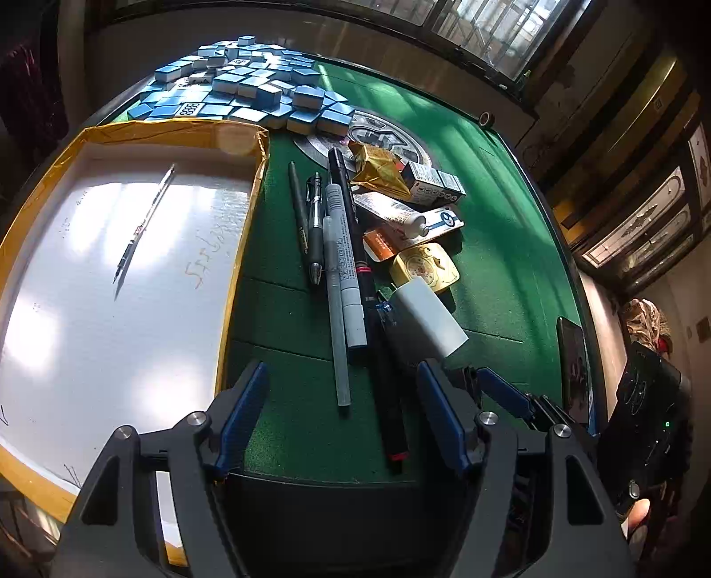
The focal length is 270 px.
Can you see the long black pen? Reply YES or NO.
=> YES
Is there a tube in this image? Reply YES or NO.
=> YES
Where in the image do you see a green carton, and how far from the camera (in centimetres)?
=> I don't see any green carton in this image.
